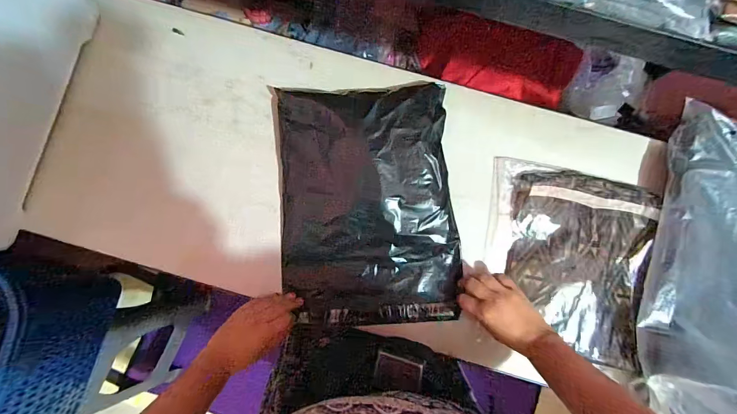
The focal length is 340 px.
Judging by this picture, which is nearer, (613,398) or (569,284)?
(613,398)

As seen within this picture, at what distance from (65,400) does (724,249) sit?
1267 millimetres

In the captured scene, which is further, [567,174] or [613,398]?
[567,174]

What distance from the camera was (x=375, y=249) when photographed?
566 millimetres

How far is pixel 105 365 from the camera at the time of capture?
0.871 meters

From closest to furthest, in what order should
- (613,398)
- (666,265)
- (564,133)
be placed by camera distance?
(613,398), (666,265), (564,133)

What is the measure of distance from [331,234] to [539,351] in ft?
1.128

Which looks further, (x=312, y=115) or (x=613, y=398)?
(x=312, y=115)

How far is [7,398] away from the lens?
56.2 cm

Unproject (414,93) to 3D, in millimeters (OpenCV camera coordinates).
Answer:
(72, -178, 537)

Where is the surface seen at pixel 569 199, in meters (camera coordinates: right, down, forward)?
(0.328, -0.013, 0.557)

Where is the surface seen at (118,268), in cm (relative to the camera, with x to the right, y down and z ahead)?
(-61.5, 15.2, 84.1)

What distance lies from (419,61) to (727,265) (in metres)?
0.792

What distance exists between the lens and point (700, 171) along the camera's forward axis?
0.539 metres

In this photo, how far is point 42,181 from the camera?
0.595 metres

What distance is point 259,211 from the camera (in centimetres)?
61.7

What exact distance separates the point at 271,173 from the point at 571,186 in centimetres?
51.2

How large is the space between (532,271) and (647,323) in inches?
6.76

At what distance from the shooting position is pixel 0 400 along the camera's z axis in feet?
1.810

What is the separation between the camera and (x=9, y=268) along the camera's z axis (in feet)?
1.759

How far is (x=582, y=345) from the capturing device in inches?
21.22

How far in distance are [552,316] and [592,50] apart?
780 mm

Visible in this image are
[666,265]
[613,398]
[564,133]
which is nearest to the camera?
[613,398]
